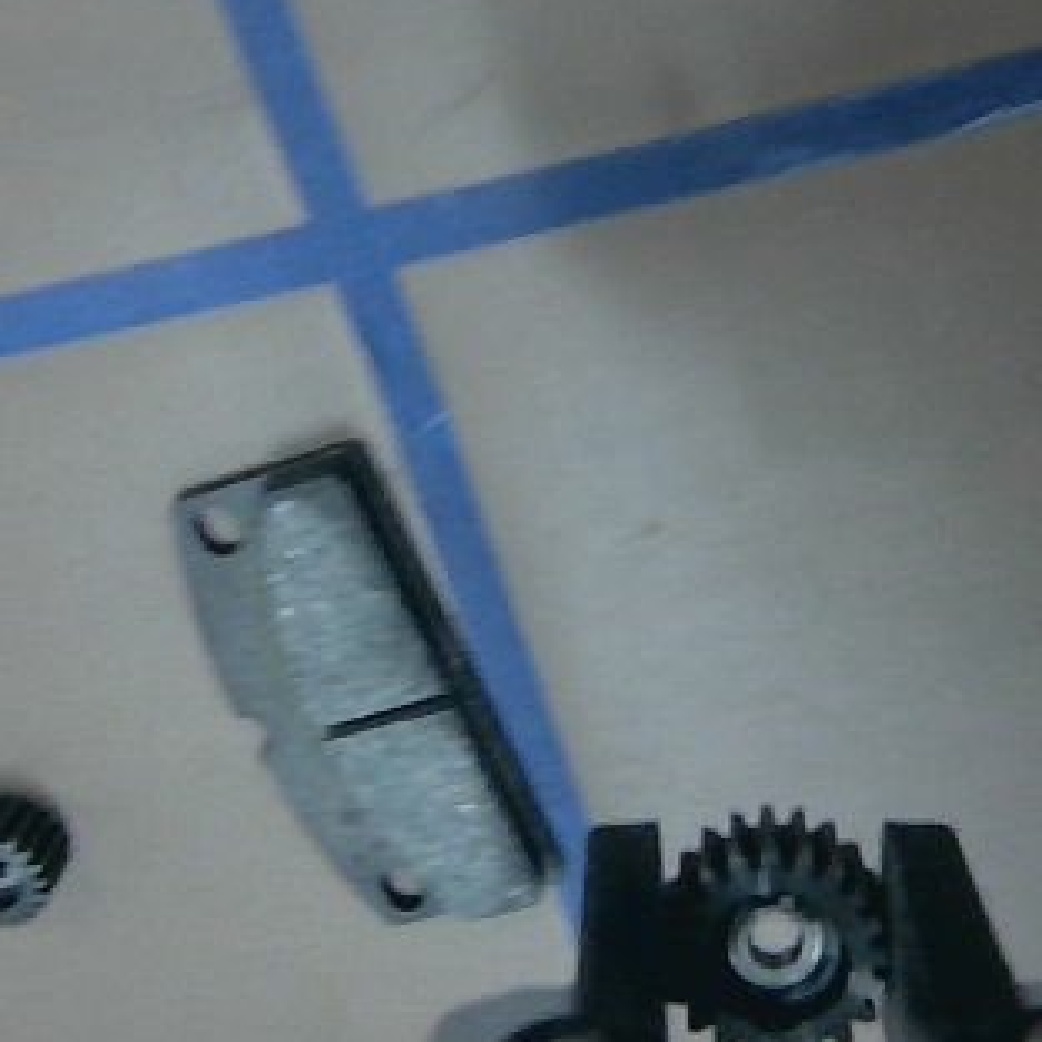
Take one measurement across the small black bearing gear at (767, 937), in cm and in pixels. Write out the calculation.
True span ≈ 1.8 cm
Opposite edges: (675, 945), (878, 928)
Span in the image = √((878 - 675)² + (945 - 928)²) = 204 px
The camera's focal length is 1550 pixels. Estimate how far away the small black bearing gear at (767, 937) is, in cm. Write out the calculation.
Distance from the camera = focal length · true span / span in the image = 1550 · 1.8 / 204 = 13.7 cm
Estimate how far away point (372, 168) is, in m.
0.237
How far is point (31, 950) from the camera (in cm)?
29.0
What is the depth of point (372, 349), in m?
0.246
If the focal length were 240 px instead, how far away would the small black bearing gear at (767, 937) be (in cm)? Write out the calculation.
Distance from the camera = focal length · true span / span in the image = 240 · 1.8 / 204 = 2.1 cm
